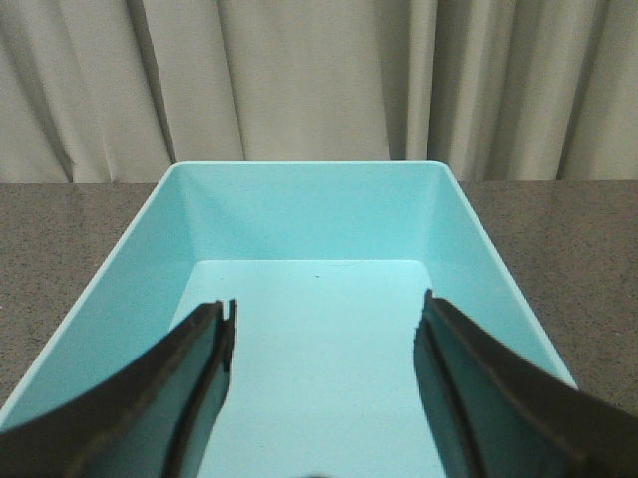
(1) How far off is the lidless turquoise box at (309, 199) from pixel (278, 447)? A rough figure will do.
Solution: 21 centimetres.
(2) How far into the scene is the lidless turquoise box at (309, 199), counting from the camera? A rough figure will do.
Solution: 45 centimetres.
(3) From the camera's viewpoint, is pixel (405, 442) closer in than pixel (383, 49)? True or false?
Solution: True.
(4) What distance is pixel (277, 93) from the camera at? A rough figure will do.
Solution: 60 centimetres.
